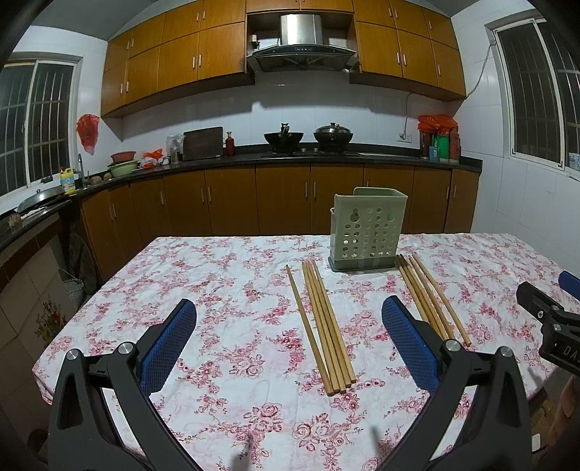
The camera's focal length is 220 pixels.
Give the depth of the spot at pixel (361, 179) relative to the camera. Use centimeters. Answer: It's roughly 151.4 centimeters from the lens.
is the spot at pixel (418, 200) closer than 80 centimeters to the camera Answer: Nope
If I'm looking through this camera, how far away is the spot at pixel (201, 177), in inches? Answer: Somewhere near 60.3 inches.
